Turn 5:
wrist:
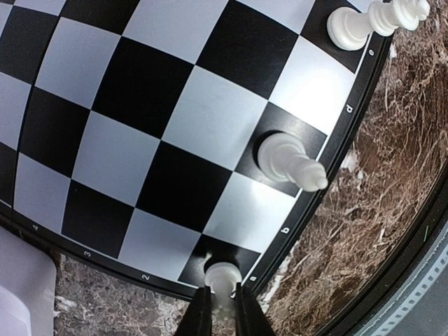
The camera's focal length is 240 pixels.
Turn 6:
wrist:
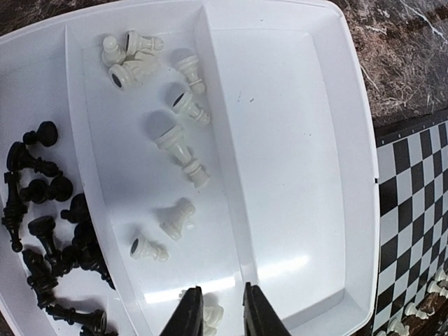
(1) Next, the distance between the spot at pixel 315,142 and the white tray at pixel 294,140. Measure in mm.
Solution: 21 mm
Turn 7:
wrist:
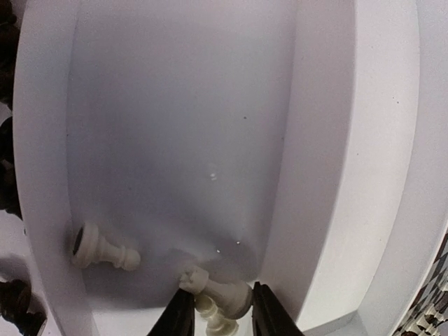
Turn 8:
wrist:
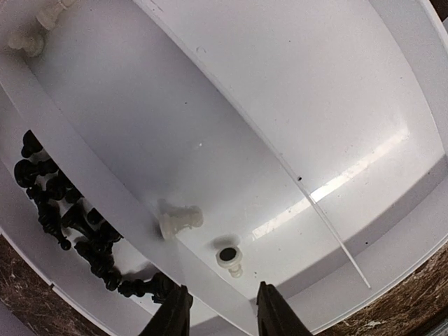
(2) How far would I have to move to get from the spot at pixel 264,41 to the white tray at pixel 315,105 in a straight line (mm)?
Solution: 42 mm
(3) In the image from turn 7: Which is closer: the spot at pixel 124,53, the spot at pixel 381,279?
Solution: the spot at pixel 124,53
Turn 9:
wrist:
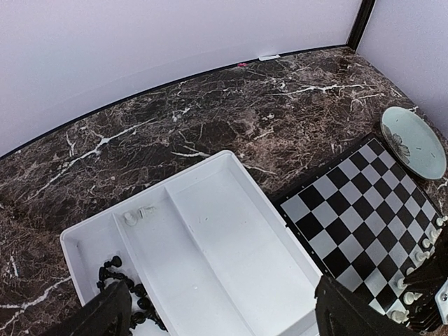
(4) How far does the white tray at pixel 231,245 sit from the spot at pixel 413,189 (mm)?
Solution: 345 mm
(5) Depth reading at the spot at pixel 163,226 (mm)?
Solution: 317 mm
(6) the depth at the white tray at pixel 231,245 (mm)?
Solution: 305 mm
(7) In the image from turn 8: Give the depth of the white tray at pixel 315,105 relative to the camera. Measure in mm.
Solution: 115 mm
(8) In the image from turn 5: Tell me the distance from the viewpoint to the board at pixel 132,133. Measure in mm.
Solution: 89 mm
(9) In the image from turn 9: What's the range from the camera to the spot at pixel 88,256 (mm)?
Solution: 287 mm
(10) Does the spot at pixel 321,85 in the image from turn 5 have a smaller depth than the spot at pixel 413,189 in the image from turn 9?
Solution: yep
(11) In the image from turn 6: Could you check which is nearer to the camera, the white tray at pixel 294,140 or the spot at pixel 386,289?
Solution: the white tray at pixel 294,140
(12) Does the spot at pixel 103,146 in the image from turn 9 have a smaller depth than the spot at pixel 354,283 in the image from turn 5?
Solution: nope
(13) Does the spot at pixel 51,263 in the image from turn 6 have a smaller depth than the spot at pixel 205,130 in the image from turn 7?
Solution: nope
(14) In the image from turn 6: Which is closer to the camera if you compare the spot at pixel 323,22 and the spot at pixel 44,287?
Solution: the spot at pixel 44,287
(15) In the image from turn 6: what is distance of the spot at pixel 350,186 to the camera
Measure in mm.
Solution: 174 mm
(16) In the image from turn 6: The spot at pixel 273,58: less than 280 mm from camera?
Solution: yep
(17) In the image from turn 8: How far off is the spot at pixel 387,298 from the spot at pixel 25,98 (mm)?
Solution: 320 mm
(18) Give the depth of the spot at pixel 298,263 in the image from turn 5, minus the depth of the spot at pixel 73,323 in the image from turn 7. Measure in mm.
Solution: 74 mm
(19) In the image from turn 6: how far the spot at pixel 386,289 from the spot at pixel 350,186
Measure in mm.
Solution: 147 mm
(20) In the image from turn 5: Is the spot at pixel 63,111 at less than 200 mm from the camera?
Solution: yep
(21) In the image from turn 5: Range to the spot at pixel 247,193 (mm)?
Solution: 100 mm
